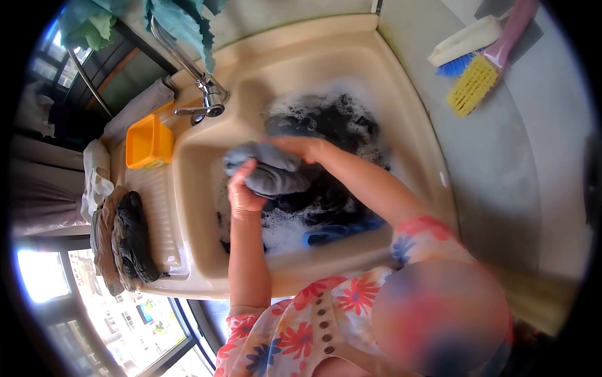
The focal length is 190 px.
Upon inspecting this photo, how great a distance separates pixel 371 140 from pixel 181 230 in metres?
0.533

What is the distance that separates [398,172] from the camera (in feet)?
1.429

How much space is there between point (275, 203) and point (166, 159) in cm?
31.9

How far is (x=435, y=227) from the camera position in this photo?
206 millimetres

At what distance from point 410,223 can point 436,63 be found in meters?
0.240

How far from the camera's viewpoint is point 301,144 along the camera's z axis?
1.131 ft

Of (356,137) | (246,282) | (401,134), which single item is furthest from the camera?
(356,137)

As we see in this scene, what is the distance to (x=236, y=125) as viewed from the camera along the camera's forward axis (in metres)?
0.404

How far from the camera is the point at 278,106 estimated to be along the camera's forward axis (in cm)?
51.5

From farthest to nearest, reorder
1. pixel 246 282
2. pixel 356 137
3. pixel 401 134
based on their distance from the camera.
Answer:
1. pixel 356 137
2. pixel 401 134
3. pixel 246 282

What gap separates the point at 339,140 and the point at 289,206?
21.6cm

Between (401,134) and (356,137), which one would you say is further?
(356,137)

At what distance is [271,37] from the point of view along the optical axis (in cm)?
39.5

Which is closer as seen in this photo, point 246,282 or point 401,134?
point 246,282

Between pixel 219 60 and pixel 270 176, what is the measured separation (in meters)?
0.362

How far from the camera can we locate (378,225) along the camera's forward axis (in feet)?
1.511

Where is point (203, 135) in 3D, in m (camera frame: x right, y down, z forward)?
(-0.236, -0.109, 0.400)

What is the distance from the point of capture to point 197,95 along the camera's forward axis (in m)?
0.455

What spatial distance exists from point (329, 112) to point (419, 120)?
0.245m

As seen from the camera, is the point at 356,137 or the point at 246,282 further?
the point at 356,137

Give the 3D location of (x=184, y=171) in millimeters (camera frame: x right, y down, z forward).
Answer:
(-290, -25, 404)

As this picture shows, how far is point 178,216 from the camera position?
0.397 metres

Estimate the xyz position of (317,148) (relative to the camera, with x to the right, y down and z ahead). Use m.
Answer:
(0.024, -0.062, 0.351)
